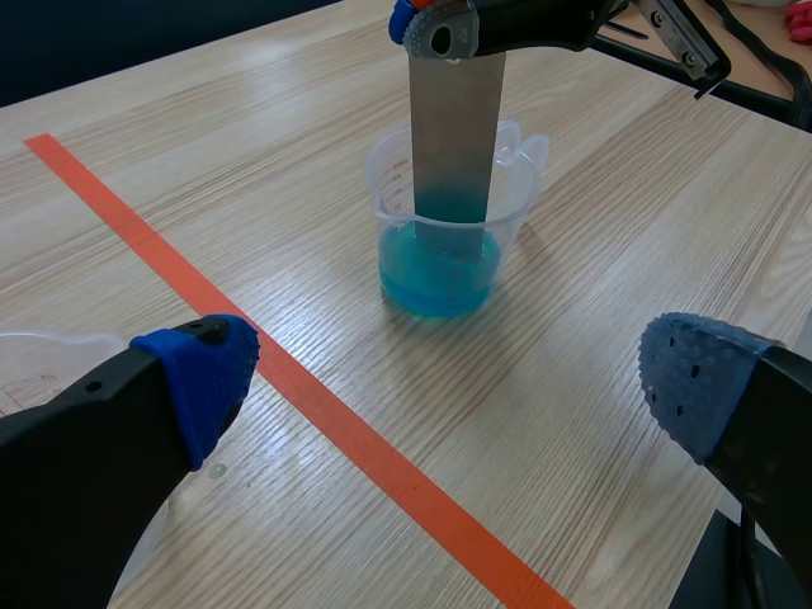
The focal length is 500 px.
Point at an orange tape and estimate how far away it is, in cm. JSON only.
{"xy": [466, 539], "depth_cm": 22.8}
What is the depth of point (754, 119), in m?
0.501
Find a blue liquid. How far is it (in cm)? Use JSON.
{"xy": [435, 282], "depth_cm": 28.4}
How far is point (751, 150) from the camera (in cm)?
46.3
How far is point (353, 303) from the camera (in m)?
0.314
